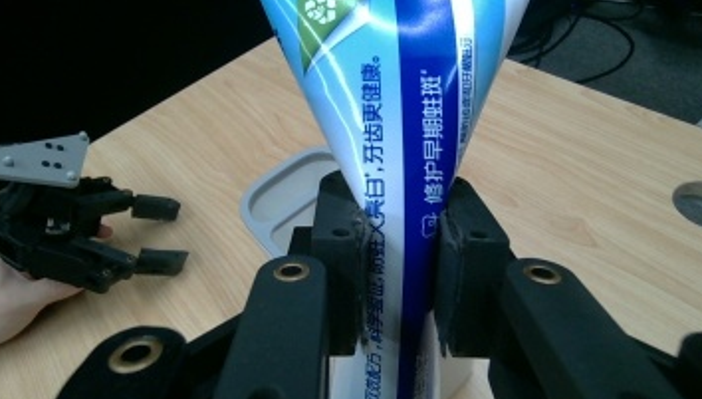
Judge whether the spot at pixel (578, 22) lies more than 60 cm away from the camera. Reply YES or NO.
Answer: YES
Which of these two is further from the camera: the spot at pixel (494, 114), the spot at pixel (2, 159)?
Answer: the spot at pixel (494, 114)
what is distance of the spot at pixel (348, 340) to the camera
Answer in centimeters. Round it.
Answer: approximately 8 cm
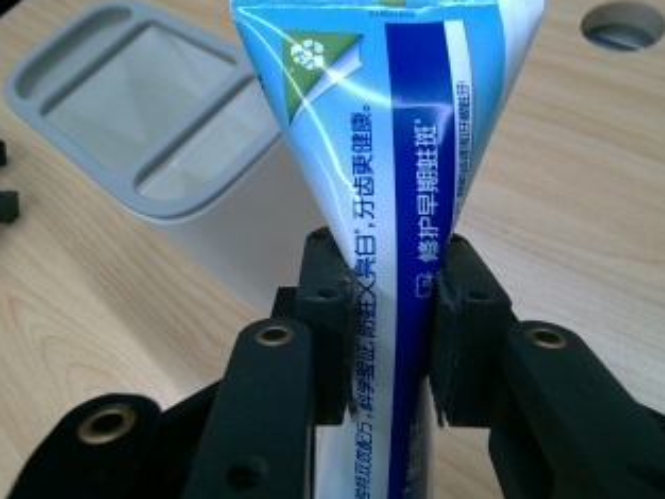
Judge whether the spot at pixel (428, 349) lies more than 4 cm away from the camera. Reply YES or NO.
Answer: YES
Which of these two is further from the camera: the spot at pixel (470, 266), the spot at pixel (251, 109)?
Answer: the spot at pixel (251, 109)
what is distance of the spot at pixel (576, 185) to the camera
Answer in centimeters. Round it.
Answer: approximately 25 cm
